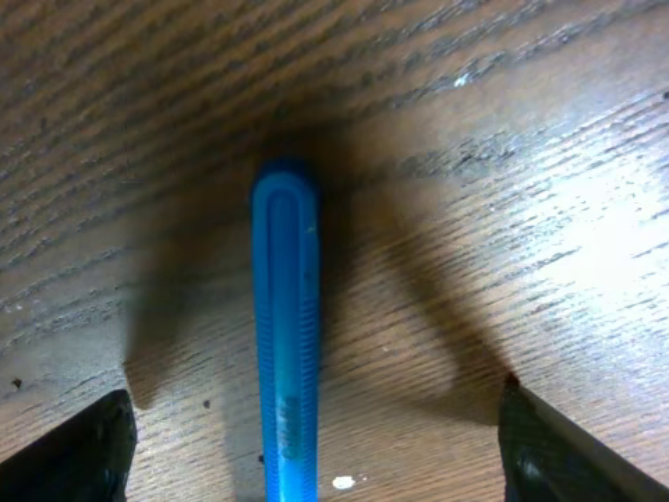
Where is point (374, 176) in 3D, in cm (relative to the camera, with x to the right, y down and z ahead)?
(0.6, -1.2, 7.3)

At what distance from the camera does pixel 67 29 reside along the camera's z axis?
0.060 meters

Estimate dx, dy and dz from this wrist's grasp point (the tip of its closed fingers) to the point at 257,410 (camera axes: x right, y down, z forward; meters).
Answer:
(-0.009, 0.000, 0.003)

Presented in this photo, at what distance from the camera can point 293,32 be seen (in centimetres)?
6.2

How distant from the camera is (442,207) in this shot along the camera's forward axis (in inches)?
3.00

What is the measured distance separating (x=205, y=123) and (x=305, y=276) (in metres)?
0.028

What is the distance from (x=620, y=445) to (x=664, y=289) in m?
0.043

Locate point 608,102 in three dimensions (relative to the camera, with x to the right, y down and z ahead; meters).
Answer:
(0.040, -0.022, 0.069)

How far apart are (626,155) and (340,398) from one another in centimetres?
6.8

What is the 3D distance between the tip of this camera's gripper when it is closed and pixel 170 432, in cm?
3.1

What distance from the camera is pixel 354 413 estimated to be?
9.9cm

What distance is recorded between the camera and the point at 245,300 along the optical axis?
0.083 metres

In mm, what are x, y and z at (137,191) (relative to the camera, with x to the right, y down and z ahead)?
(-33, -10, 72)

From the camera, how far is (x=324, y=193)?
0.074 meters

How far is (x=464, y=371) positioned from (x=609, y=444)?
42 millimetres

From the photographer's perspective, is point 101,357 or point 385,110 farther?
point 101,357

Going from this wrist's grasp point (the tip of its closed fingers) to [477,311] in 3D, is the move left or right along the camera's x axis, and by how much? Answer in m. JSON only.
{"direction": "right", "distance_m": 0.034}

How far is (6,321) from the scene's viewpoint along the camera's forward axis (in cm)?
8.4

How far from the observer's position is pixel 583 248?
81mm

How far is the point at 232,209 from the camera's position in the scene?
0.075 metres

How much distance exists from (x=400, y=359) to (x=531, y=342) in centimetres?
2.5

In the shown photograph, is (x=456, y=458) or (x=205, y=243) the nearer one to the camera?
(x=205, y=243)

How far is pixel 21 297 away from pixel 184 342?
0.104 feet

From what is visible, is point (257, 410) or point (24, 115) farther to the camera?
point (257, 410)
